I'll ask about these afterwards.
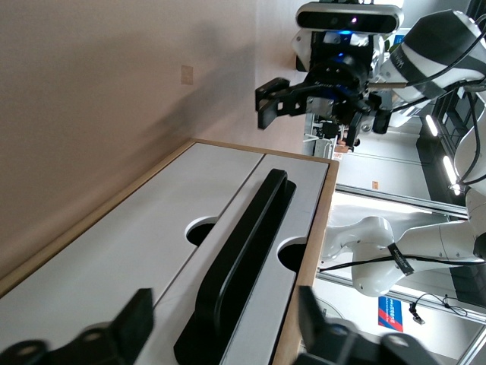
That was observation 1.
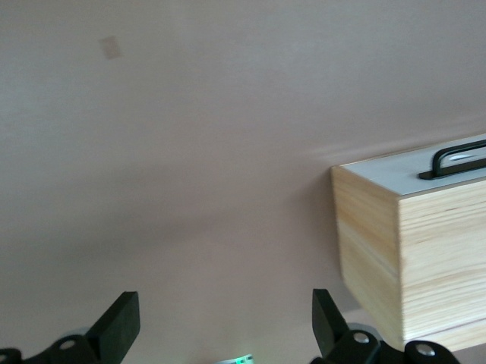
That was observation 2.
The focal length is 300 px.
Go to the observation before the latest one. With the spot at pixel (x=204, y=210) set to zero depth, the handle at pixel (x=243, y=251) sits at -0.09 meters.
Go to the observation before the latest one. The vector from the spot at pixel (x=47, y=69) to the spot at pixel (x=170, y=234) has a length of 0.15 meters.
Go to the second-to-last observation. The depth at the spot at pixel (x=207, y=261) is 0.22 meters.
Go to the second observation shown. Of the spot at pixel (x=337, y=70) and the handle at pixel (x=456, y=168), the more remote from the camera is the spot at pixel (x=337, y=70).
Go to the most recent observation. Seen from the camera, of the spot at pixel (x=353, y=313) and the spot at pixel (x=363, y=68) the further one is the spot at pixel (x=353, y=313).
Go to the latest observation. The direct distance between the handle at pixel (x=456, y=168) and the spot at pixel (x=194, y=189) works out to 0.40 meters.
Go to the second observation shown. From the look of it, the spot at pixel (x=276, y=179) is 0.54 meters from the camera.
